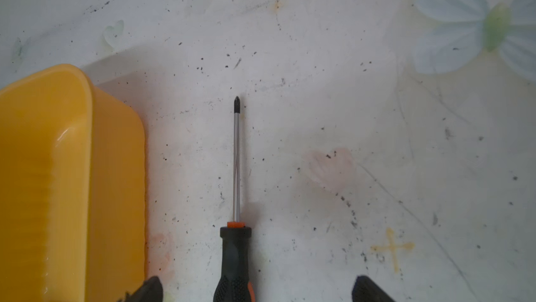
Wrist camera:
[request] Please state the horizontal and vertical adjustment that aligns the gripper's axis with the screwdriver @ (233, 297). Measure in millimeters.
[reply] In the tool frame, pointing the fingers straight at the screwdriver @ (233, 297) calls for a shift of 19 mm left and 56 mm down.
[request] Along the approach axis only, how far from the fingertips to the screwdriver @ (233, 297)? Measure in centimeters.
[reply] The fingertips would draw level with the screwdriver @ (233, 297) after a forward move of 3.0 cm.
